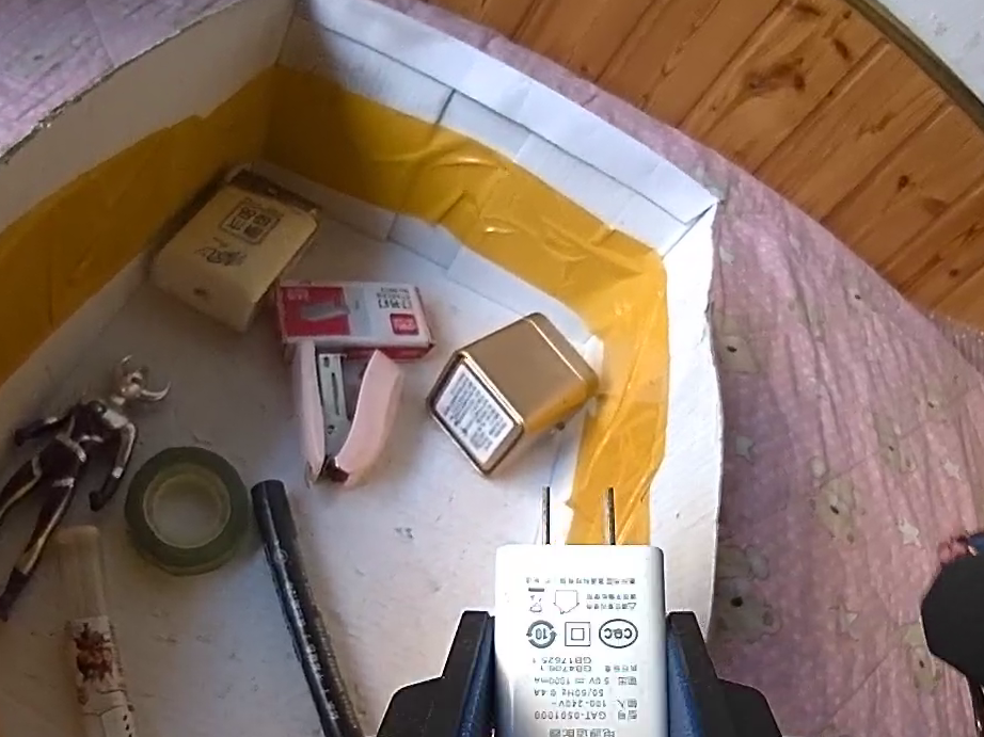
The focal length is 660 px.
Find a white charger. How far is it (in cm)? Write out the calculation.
Pixel: (580, 661)
Edges: (494, 638), (665, 634)
Apparent size = √((665 − 494)² + (638 − 634)²) = 171 px
True size ≈ 2.9 cm
Depth = focal length × true size / apparent size = 660 × 2.9 / 171 = 11.2 cm
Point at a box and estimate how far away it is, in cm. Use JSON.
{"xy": [695, 395], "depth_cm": 21.8}
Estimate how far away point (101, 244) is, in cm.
19.3
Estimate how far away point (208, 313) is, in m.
0.253
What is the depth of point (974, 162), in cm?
52.7
